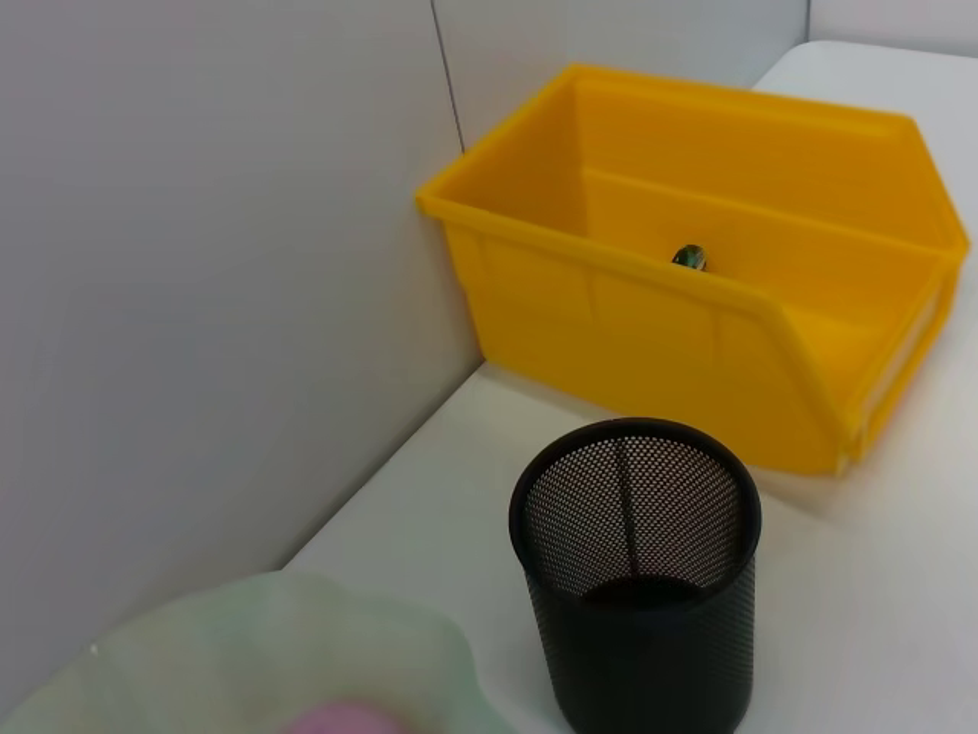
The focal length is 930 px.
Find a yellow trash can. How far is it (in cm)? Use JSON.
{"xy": [703, 306], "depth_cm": 38.4}
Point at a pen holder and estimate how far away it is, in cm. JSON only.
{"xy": [634, 574], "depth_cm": 40.2}
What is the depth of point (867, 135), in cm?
43.5
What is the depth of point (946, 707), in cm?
35.0
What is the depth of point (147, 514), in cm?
38.4
